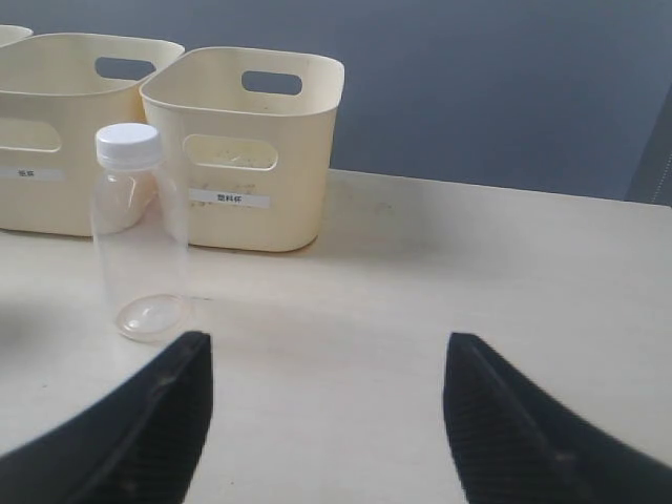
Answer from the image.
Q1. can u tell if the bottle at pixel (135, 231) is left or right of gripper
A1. Left.

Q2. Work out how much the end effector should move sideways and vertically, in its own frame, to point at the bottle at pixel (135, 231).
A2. 0.126 m to the left and 0.047 m down.

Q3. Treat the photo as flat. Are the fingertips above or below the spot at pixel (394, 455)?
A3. Above.

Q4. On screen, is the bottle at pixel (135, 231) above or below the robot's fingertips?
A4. Above.

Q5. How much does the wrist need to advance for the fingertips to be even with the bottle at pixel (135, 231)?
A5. 0.217 m.

